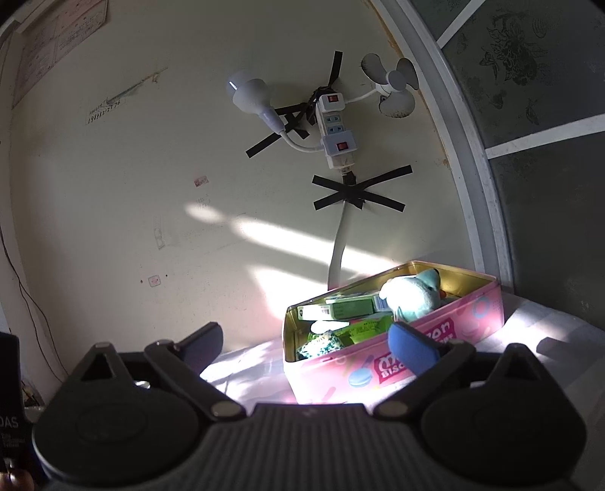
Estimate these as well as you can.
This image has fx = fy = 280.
<question>In this image, is the spot at pixel column 298, row 204 over 1000 mm away from the camera?</question>
<answer>No</answer>
<question>From the camera's point of view, is the spot at pixel column 453, row 369 or the spot at pixel column 288, row 189 farther away?</question>
<answer>The spot at pixel column 288, row 189</answer>
<question>Is the spot at pixel column 236, row 278 more distant from the camera than 1000 mm?</question>
<answer>No</answer>
<question>Let me know whether the spot at pixel column 306, row 256 is farther from the camera than 300 mm.</question>
<answer>Yes</answer>
